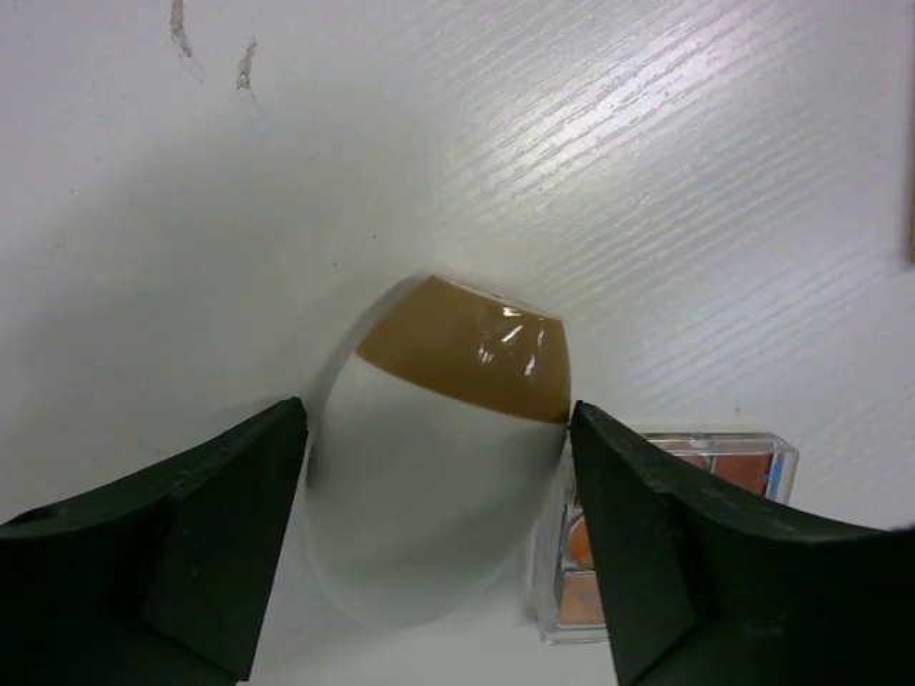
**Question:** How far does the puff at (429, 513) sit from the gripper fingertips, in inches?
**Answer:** The fingertips are 1.0 in from the puff.

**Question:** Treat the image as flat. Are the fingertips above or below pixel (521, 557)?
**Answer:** The fingertips appear above pixel (521, 557) in the image.

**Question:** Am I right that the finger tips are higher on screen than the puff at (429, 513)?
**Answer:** Yes.

